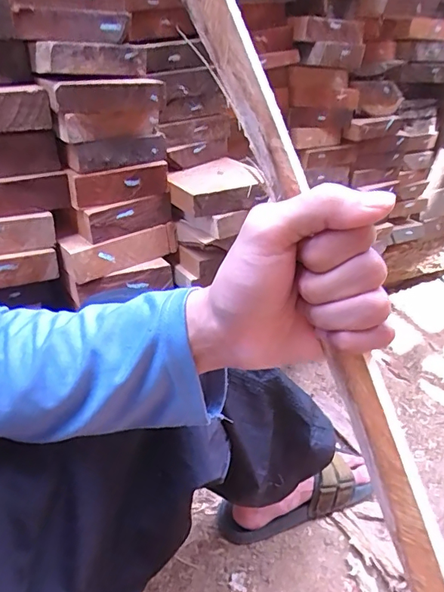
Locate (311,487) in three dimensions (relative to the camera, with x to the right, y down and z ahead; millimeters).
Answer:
(136, 291, 714)

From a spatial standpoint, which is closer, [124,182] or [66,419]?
[66,419]

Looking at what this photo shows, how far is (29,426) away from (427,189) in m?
0.967

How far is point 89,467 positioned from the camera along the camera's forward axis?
36.3cm

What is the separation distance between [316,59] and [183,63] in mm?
210

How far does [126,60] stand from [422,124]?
63.7 cm

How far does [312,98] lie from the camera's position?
78.4 centimetres

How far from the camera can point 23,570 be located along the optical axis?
0.359m

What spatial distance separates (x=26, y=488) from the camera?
357mm

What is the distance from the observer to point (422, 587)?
0.290 metres

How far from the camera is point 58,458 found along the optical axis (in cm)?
35.8

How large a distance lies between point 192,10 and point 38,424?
0.900ft

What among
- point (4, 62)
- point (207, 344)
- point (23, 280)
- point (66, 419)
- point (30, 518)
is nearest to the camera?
point (207, 344)

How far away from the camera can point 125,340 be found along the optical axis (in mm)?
294

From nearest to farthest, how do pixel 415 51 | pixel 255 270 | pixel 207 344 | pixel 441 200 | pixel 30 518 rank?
pixel 255 270
pixel 207 344
pixel 30 518
pixel 415 51
pixel 441 200

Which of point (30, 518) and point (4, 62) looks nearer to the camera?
point (30, 518)

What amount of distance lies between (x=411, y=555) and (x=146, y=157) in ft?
1.596

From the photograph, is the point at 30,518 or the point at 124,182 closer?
the point at 30,518

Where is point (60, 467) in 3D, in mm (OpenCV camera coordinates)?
(-123, 131, 358)

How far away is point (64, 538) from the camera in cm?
36.9

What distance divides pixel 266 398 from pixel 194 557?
32.6 cm

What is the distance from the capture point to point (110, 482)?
0.371m

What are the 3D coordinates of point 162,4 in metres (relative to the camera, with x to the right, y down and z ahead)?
(-0.073, -0.359, 0.578)
